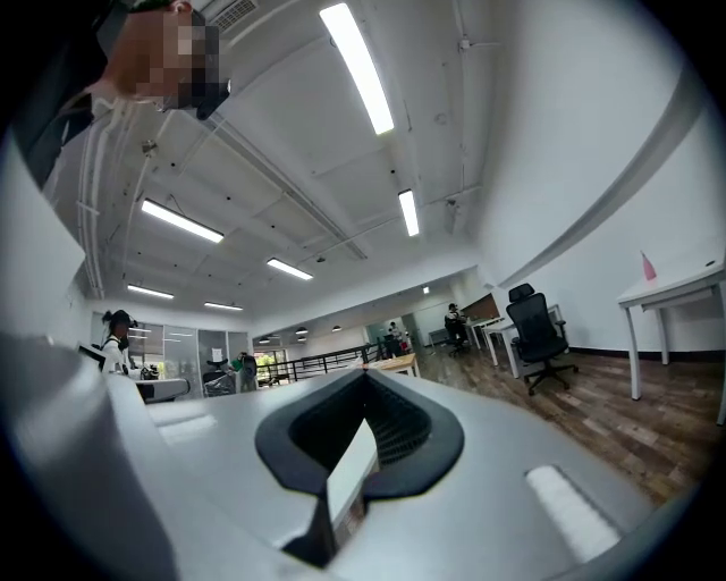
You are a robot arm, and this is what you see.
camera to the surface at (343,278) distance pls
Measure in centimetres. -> 498.4 cm
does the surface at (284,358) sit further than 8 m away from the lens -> nope
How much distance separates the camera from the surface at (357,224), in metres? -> 3.530 m
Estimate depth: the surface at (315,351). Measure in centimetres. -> 633.3 cm
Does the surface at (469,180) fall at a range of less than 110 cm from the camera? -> nope
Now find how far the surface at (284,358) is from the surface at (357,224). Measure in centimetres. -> 516.2 cm
